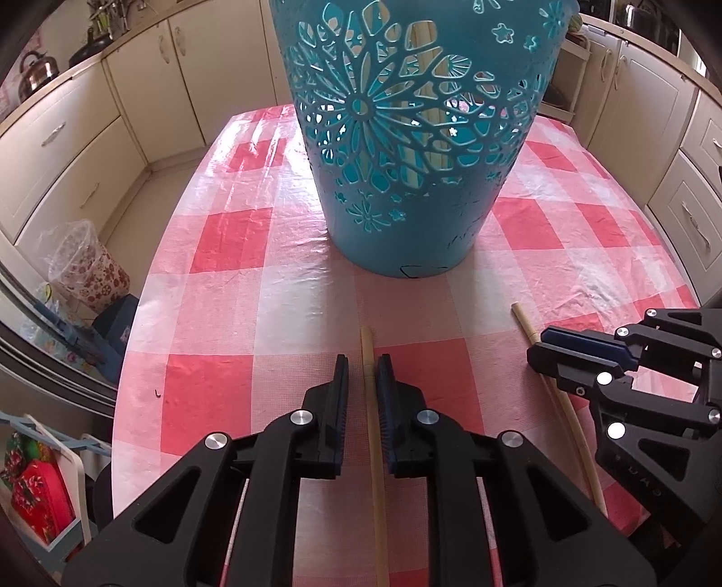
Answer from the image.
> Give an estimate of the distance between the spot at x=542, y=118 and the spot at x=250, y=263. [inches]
approx. 18.3 inches
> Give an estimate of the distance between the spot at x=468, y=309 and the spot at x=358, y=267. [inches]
approx. 2.7 inches
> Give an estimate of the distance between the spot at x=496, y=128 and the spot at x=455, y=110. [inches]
approx. 0.7 inches
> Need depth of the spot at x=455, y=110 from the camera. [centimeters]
approx. 6.7 centimeters
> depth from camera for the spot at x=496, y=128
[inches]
approx. 2.9 inches
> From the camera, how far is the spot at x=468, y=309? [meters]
approx. 0.146 meters
